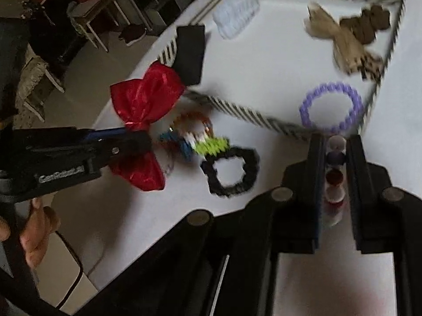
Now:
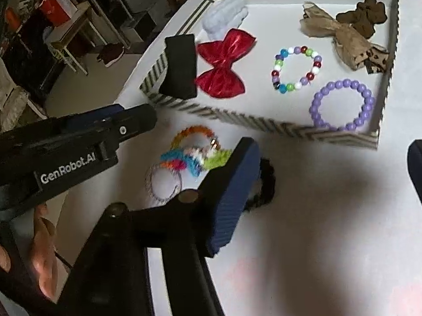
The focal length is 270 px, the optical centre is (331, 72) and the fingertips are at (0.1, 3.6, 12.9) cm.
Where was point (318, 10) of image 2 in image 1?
[322, 12]
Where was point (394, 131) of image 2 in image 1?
[376, 139]
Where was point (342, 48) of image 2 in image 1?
[339, 52]
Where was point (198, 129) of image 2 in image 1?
[195, 115]
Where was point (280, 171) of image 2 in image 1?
[262, 163]
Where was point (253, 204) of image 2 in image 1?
[232, 190]
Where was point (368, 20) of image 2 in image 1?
[371, 26]
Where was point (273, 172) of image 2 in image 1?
[256, 163]
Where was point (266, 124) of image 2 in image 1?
[255, 117]
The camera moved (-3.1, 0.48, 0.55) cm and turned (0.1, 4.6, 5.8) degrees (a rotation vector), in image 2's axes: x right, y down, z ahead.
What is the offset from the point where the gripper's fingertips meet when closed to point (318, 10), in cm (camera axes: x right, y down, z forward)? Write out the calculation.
In image 1: (322, 12)
Lens distortion: small
Corrected for the turn = (322, 12) rotated by (-0.1, -4.6, -5.8) degrees = (294, 14)
Shift in x = 294 - 318 = -24 px
Pixels from centre = 294 - 331 = -37 px
Depth = (focal length · move right - pixels from centre · move ahead) / shift = (270 · (-3.1) - (-37) · 0.55) / (-24) = (-837 - (-20.35)) / (-24) = -816.65 / (-24) = 34.0 cm
Right of the camera ≈ -1.7 cm
Down from the camera ≈ -8.1 cm
Offset = (right, down, depth) - fingertips = (-1.7, -8.1, 34.0) - (0.1, 3.6, 12.9) = (-1.8, -11.7, 21.1) cm
Would closing now pinch that exact spot? no
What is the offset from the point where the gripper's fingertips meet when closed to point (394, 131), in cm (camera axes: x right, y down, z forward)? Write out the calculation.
In image 1: (376, 139)
Lens distortion: small
Corrected for the turn = (376, 139) rotated by (-0.1, -4.6, -5.8) degrees = (360, 135)
Shift in x = 360 - 394 = -34 px
Pixels from centre = 360 - 331 = 29 px
Depth = (focal length · move right - pixels from centre · move ahead) / shift = (270 · (-3.1) - 29 · 0.55) / (-34) = (-837 - 15.95) / (-34) = -852.95 / (-34) = 25.1 cm
Right of the camera ≈ 6.1 cm
Down from the camera ≈ 5.6 cm
Offset = (right, down, depth) - fingertips = (6.1, 5.6, 25.1) - (0.1, 3.6, 12.9) = (6.0, 2.0, 12.2) cm
Would closing now pinch that exact spot? no
